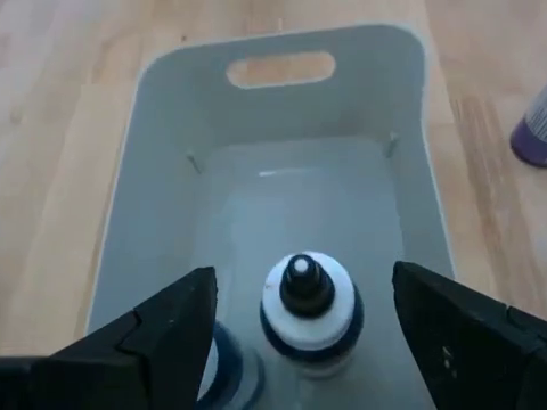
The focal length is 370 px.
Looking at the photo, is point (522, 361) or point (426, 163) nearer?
point (522, 361)

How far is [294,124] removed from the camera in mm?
236

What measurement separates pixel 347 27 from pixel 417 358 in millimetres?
152

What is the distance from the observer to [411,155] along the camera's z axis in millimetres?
189

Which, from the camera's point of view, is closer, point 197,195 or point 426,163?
point 426,163

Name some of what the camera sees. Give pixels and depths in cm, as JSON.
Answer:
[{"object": "grey tray", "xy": [277, 194], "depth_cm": 23.4}]

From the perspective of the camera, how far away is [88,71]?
319mm

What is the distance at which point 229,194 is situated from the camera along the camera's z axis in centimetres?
23.9

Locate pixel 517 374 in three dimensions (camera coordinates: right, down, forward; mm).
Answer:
(41, 28, 61)

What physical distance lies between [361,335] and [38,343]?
0.610 ft

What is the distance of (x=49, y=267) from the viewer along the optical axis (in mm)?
235

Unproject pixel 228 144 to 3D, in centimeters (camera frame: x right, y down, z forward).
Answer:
(-3.0, -4.1, 24.9)

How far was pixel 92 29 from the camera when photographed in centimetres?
34.6

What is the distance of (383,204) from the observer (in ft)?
0.73

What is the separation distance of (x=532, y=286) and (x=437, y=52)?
0.18m

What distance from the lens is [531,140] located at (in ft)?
0.69

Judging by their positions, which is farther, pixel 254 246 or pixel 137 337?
pixel 254 246

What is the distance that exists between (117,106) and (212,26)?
4.29 inches
